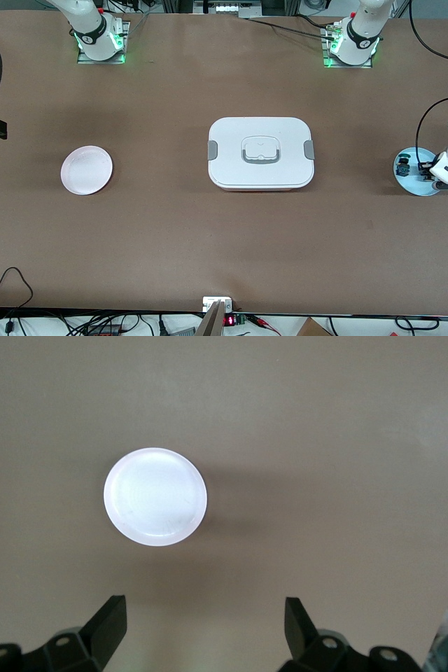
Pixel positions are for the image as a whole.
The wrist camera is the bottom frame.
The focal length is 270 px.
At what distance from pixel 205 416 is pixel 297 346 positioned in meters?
0.20

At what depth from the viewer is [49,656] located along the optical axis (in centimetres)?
9.9

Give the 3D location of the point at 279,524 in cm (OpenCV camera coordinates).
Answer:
(11.0, 4.0, 55.3)

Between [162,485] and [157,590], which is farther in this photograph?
[157,590]

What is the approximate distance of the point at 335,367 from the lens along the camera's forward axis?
48.6cm

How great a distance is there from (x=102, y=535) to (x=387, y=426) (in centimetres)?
59.3

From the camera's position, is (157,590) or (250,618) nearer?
(157,590)

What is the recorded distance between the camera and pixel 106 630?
124 millimetres

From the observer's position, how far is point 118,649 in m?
0.59

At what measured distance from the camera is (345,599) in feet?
2.01

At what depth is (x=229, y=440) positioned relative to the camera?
0.50 m

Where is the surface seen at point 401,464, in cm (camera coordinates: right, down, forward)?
(35.7, -8.3, 54.6)

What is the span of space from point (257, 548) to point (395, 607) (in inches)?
14.75

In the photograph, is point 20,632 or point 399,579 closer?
point 20,632

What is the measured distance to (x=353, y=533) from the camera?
1.885ft

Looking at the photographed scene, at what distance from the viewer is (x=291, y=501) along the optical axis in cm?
54.3

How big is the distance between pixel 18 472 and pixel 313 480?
0.55 m
